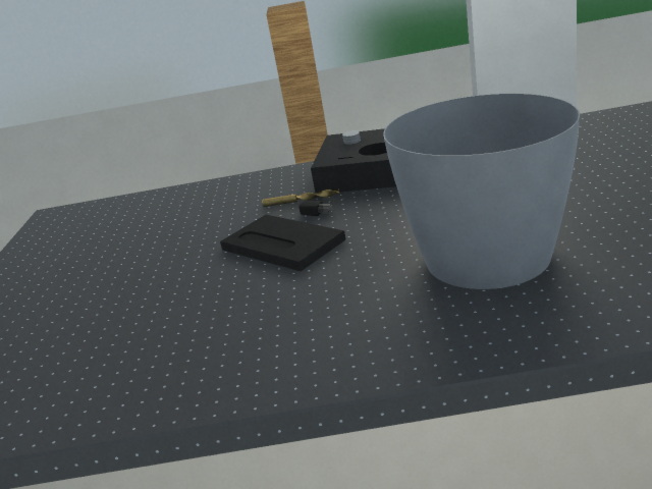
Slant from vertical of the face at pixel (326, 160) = 90°
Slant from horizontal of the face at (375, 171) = 90°
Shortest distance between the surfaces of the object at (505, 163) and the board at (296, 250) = 0.097 meters
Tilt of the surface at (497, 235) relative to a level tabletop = 78°
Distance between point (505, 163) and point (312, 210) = 0.327 meters
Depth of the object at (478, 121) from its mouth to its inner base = 0.132 meters
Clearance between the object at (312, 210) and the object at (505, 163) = 0.154 meters
